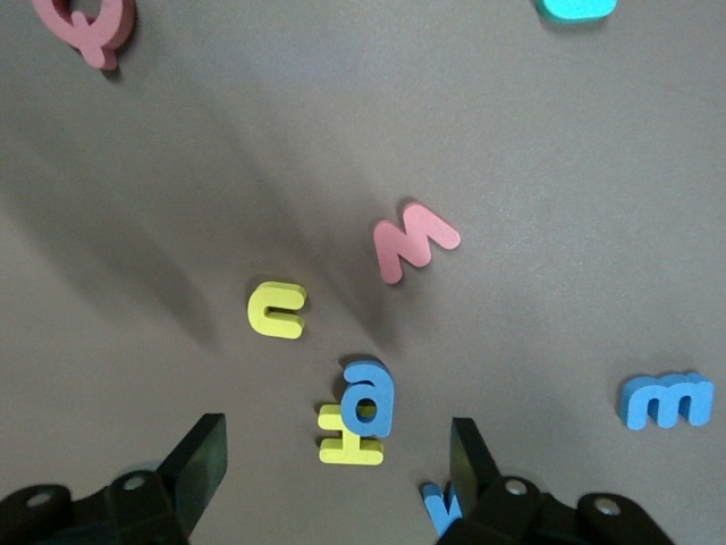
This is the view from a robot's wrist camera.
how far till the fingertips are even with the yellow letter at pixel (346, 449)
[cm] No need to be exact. 5 centimetres
